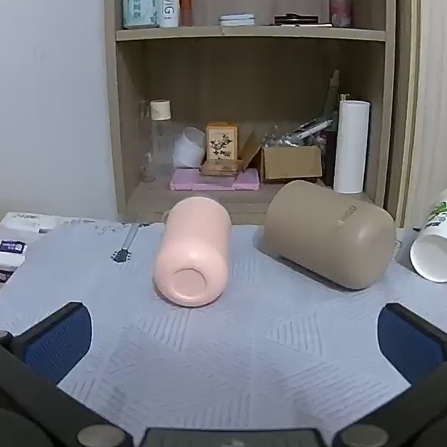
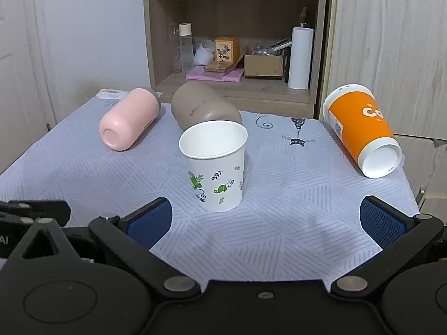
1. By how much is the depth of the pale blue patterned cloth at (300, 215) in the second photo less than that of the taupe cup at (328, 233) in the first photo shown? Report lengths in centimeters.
5.3 centimeters.
